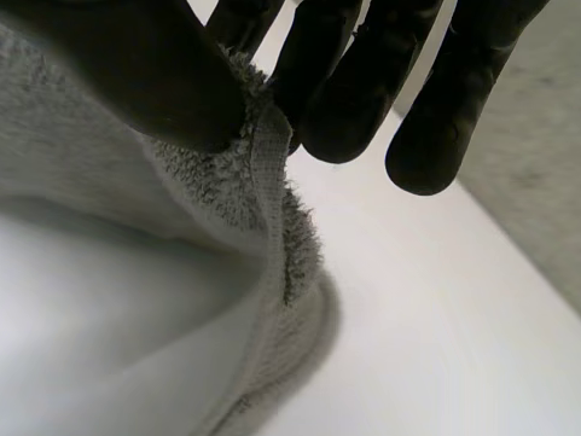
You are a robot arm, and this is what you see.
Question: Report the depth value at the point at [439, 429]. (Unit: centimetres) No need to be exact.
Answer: 34

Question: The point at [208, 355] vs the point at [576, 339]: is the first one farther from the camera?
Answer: no

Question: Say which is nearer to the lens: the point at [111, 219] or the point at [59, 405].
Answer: point at [59, 405]

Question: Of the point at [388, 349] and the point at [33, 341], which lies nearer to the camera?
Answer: point at [33, 341]

